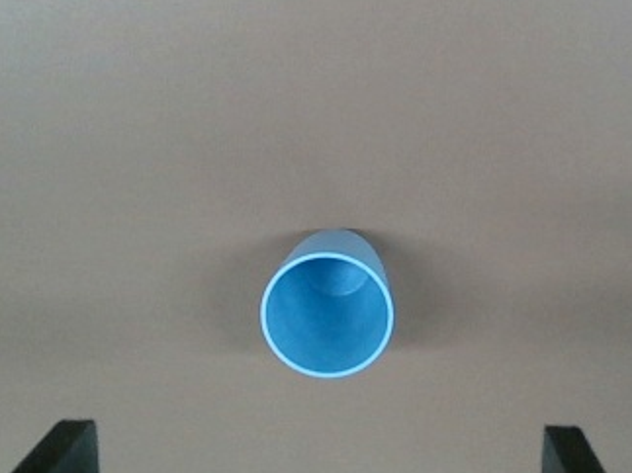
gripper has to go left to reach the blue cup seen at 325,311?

yes

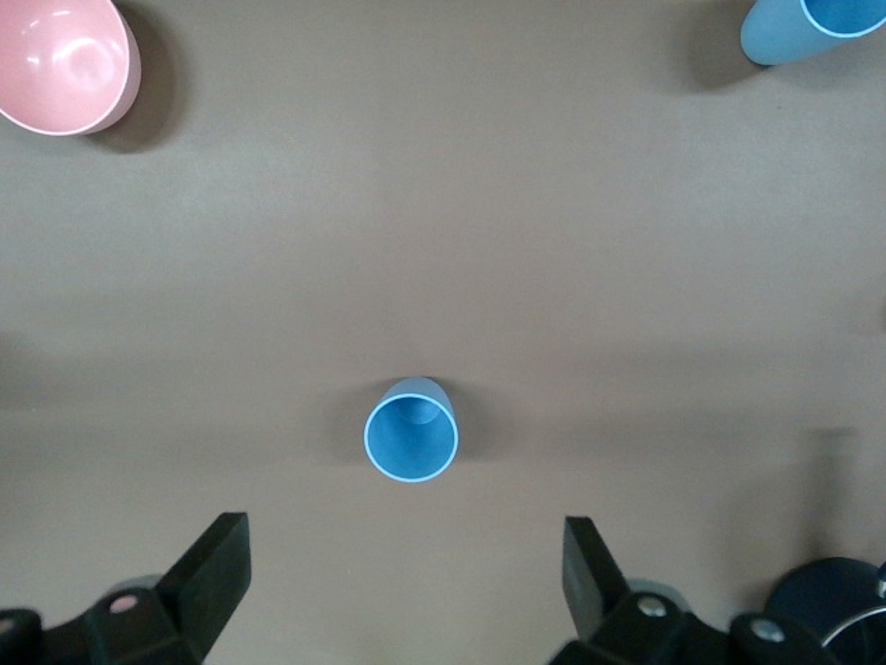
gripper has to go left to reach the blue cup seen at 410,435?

yes

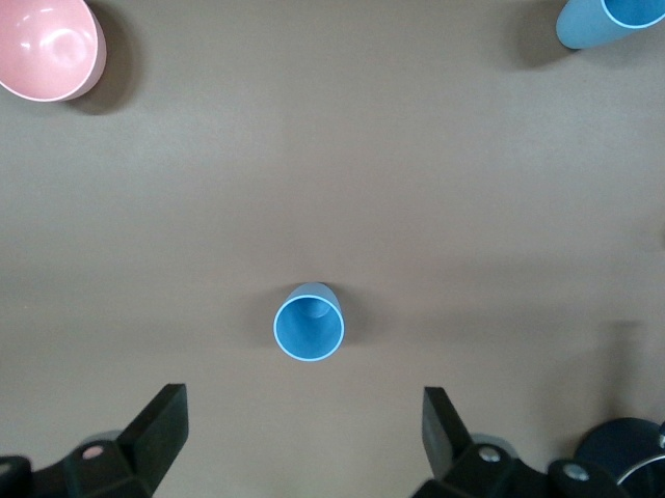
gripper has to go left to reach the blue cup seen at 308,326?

yes

